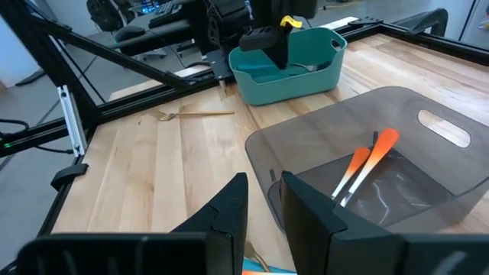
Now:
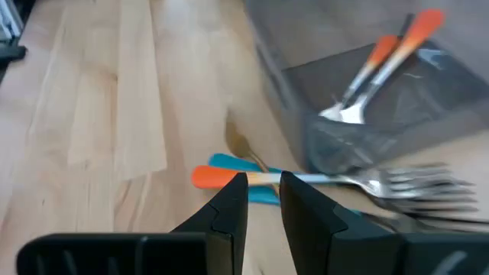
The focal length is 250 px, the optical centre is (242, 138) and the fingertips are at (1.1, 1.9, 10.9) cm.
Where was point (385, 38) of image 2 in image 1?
[360, 149]
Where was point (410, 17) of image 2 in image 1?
[376, 133]
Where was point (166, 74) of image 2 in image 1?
[191, 184]
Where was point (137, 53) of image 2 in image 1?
[169, 166]
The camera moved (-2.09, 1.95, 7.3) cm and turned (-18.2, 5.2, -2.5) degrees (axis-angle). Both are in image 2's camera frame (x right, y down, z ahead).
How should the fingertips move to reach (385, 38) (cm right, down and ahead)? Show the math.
In image 1: (360, 149)
Lens distortion: small
With the camera's turn undone = (360, 149) rotated by (18.2, -5.2, 2.5) degrees = (338, 74)
Parallax in x = 338 - 385 = -47 px
Pixels from centre = 338 - 242 = 96 px
Depth = (focal length * move right - pixels from centre * move ahead) / parallax = (250 * (-2.09) - 96 * 7.3) / (-47) = (-522.5 - 700.8) / (-47) = -1223.3 / (-47) = 26.0 cm
Right of the camera ≈ 15.0 cm
Down from the camera ≈ -10.5 cm
Offset = (right, down, depth) - fingertips = (15.0, -10.5, 26.0) - (1.1, 1.9, 10.9) = (13.9, -12.4, 15.1) cm
Between the fingers? no
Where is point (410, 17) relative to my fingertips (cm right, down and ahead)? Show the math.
In image 1: (376, 133)
Lens distortion: small
With the camera's turn undone = (376, 133) rotated by (18.2, -5.2, 2.5) degrees = (356, 58)
Parallax in x = 356 - 410 = -54 px
Pixels from centre = 356 - 242 = 114 px
Depth = (focal length * move right - pixels from centre * move ahead) / parallax = (250 * (-2.09) - 114 * 7.3) / (-54) = (-522.5 - 832.2) / (-54) = -1354.7 / (-54) = 25.1 cm
Right of the camera ≈ 17.2 cm
Down from the camera ≈ -12.3 cm
Offset = (right, down, depth) - fingertips = (17.2, -12.3, 25.1) - (1.1, 1.9, 10.9) = (16.1, -14.2, 14.2) cm
Between the fingers? no
